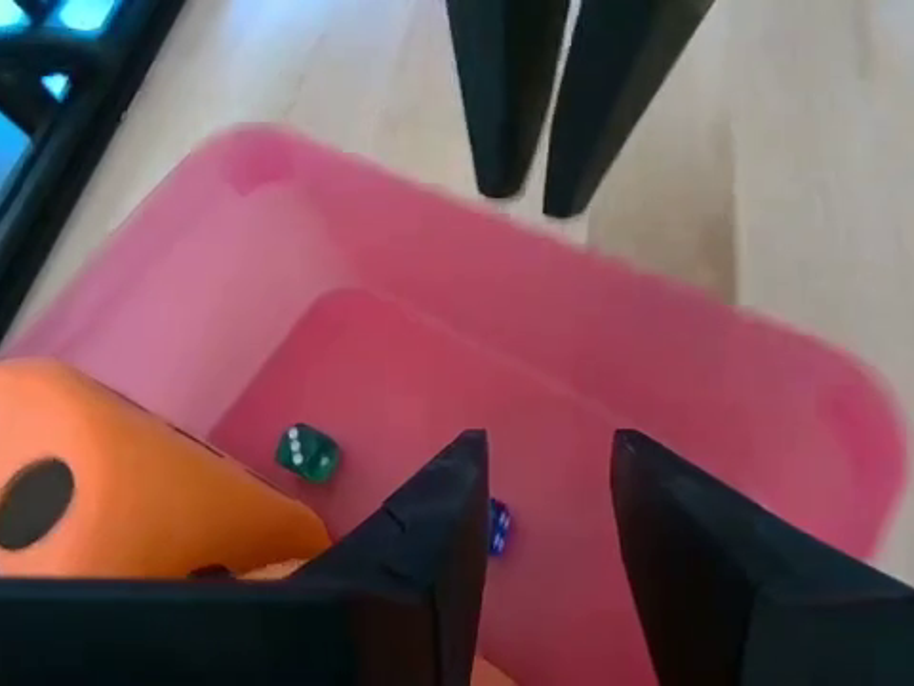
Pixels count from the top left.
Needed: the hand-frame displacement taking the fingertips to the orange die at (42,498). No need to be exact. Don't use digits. nine centimetres to the left, one centimetre down, zero centimetres forward
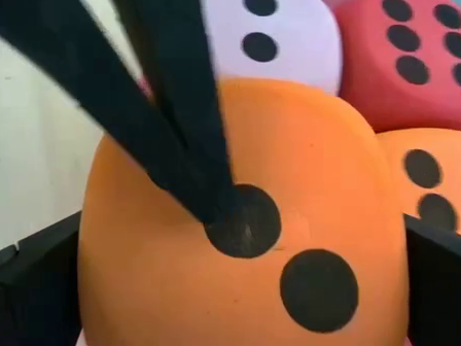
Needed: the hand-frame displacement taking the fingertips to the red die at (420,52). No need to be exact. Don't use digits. nine centimetres to the right, five centimetres up, seven centimetres forward
